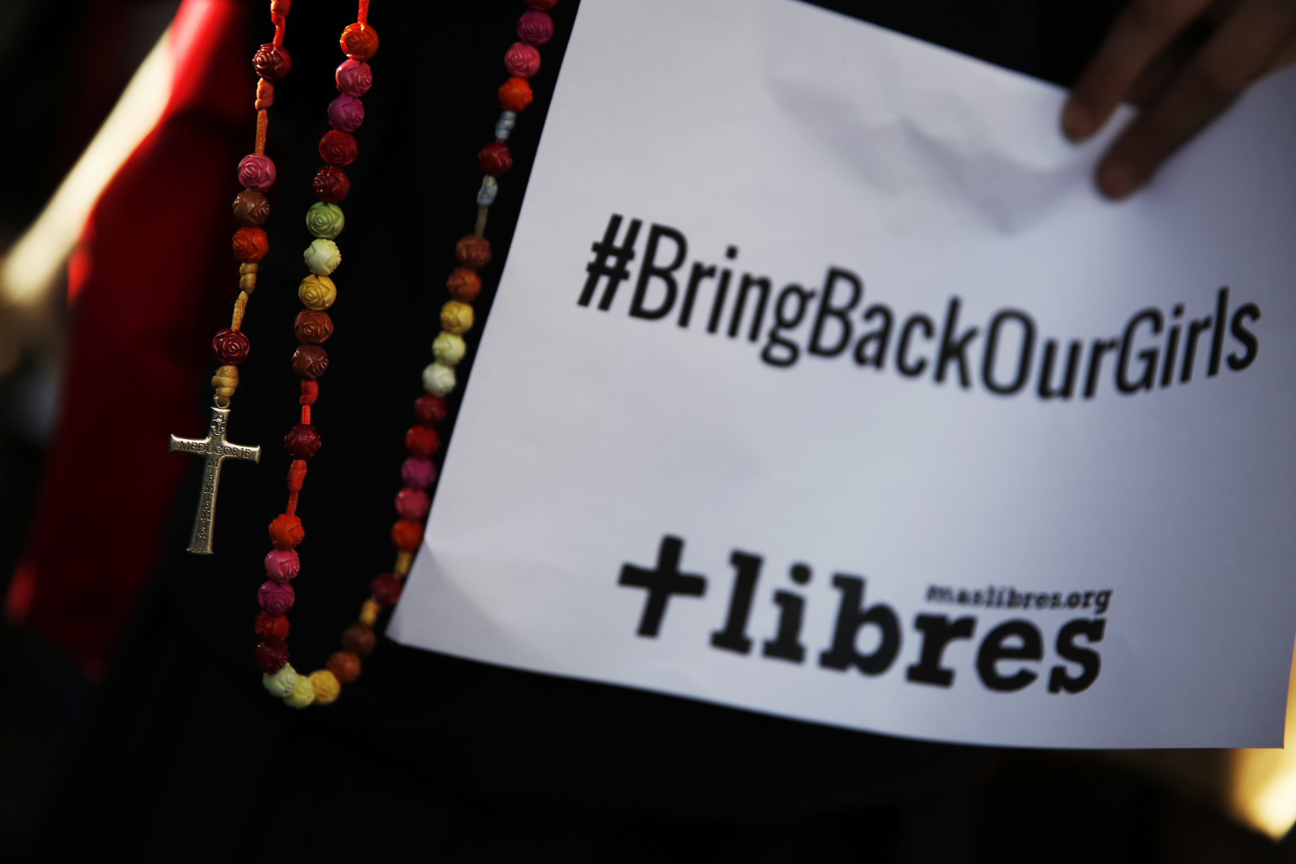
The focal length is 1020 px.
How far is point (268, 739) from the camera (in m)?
0.328
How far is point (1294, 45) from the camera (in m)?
0.340
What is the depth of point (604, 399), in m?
0.315
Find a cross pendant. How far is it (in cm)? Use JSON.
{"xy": [211, 471], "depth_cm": 30.2}
